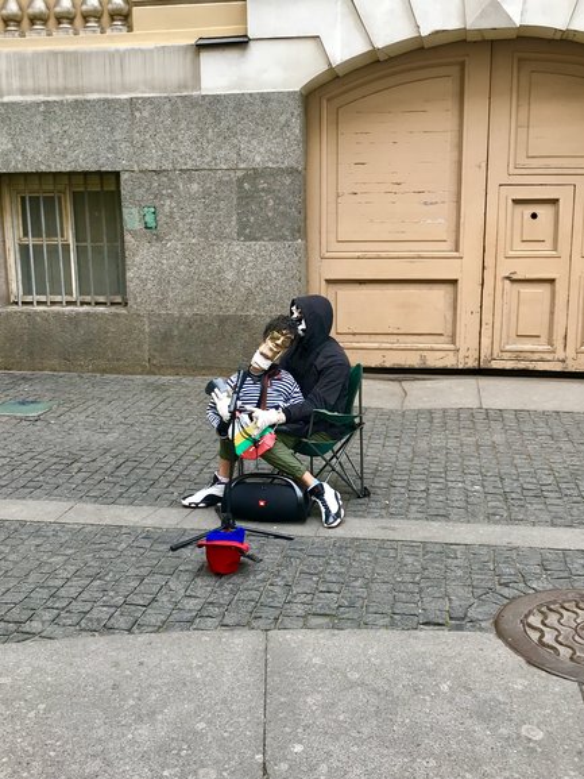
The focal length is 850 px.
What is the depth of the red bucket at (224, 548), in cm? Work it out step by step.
Endpoints: (198, 546), (248, 546)
Real size ≈ 24.6 cm
Apparent size = 248 - 198 = 50 px
Distance from the camera = focal length · real size / apparent size = 850 · 24.6 / 50 = 418.2 cm
